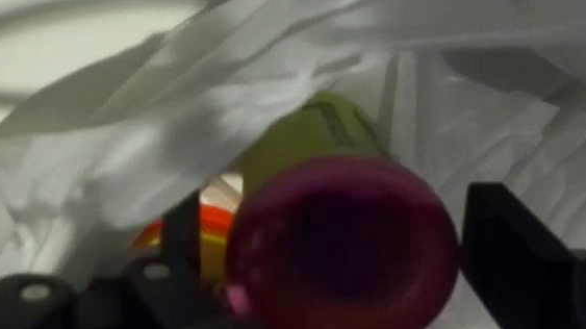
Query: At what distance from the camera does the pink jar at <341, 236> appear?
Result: 17 cm or so.
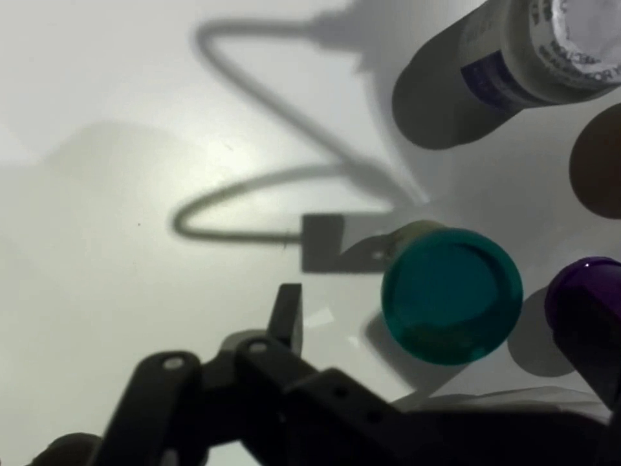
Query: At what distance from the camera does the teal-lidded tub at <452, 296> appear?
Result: 17 cm or so.
